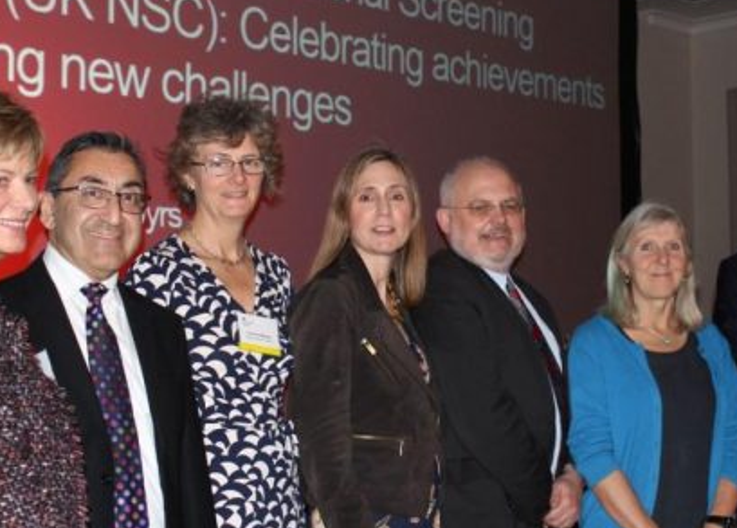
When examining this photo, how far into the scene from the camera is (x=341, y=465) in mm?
2632

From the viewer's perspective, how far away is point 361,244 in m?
2.94

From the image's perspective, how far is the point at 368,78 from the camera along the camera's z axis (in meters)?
4.33

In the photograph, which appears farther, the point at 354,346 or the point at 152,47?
the point at 152,47

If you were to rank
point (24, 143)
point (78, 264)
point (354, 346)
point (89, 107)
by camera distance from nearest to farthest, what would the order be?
point (24, 143)
point (78, 264)
point (354, 346)
point (89, 107)

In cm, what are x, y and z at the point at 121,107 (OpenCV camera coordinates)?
(-76, -48, 359)

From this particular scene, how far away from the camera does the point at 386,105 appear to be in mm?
4384

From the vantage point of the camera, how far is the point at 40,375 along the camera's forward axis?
176 centimetres

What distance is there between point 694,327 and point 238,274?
1323mm

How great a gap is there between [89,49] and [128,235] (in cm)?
141

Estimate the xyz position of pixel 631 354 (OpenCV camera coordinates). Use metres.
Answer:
(0.71, 0.24, 3.11)

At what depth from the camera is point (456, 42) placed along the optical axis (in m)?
4.69

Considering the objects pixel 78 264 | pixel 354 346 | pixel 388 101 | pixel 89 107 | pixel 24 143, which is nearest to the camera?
pixel 24 143

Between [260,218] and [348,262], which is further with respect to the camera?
[260,218]

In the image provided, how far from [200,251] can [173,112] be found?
3.53 feet

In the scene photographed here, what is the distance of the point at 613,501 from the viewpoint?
3.03m

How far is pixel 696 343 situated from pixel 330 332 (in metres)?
1.15

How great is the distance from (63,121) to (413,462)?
1.53m

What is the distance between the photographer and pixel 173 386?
7.49ft

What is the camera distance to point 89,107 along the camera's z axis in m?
3.51

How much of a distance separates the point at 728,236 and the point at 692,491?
16.4 ft

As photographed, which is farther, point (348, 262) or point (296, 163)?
point (296, 163)

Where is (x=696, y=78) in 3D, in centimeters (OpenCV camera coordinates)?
(229, -130, 812)
